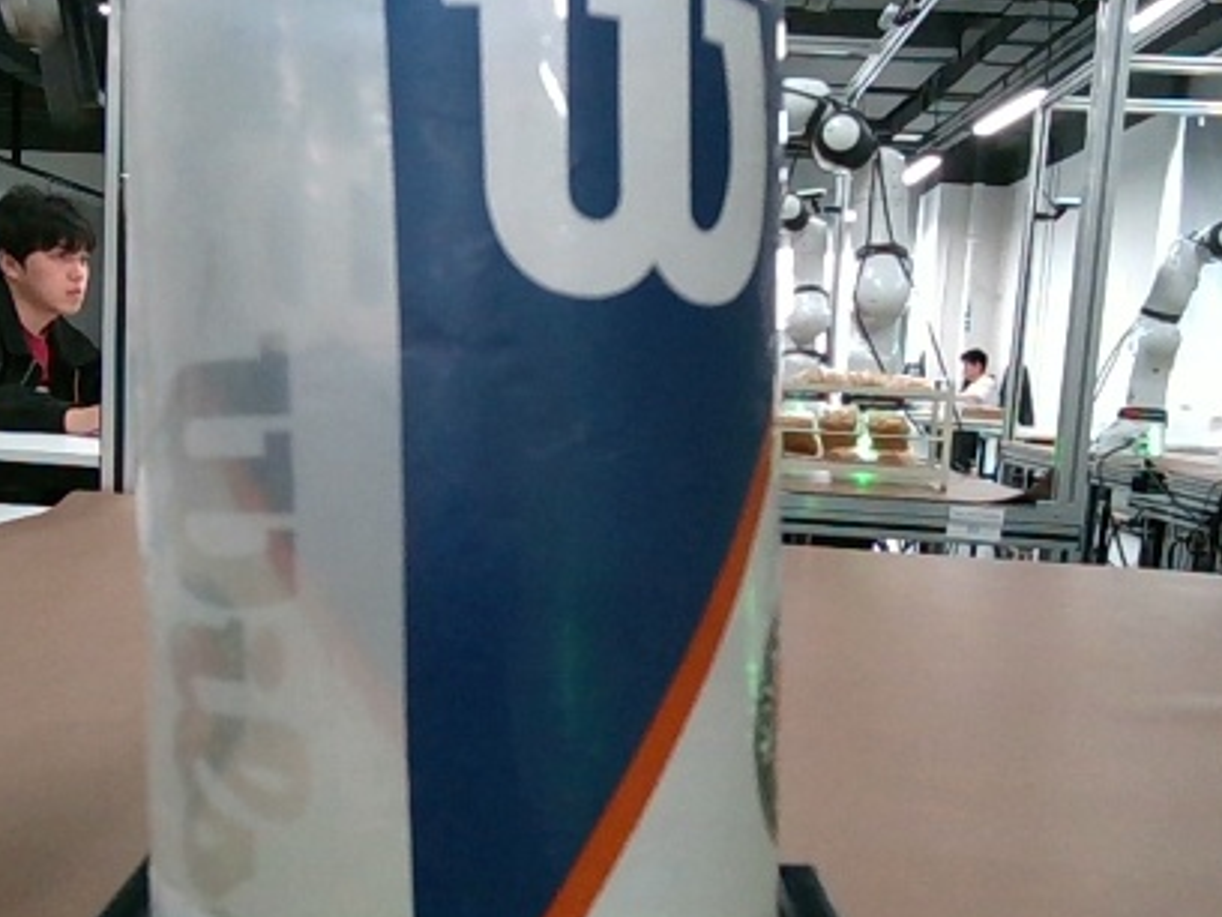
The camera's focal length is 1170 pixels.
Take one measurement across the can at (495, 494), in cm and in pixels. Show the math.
Actual size ≈ 6.2 cm
Endpoints: (142, 494), (771, 494)
Size in the image = 771 - 142 = 629 px
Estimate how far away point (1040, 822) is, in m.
0.44
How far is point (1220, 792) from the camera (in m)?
0.49
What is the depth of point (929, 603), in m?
0.88
